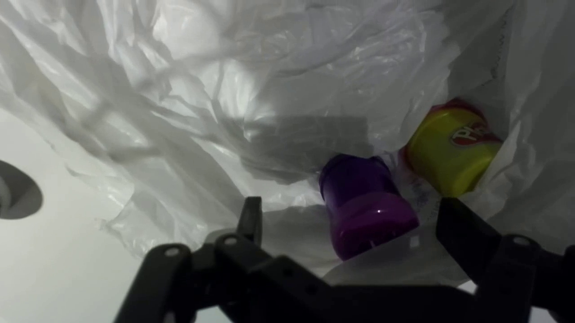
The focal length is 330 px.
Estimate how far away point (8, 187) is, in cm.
20.4
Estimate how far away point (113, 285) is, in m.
0.255
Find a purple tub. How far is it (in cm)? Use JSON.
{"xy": [365, 206], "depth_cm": 15.6}
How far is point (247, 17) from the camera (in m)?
0.157
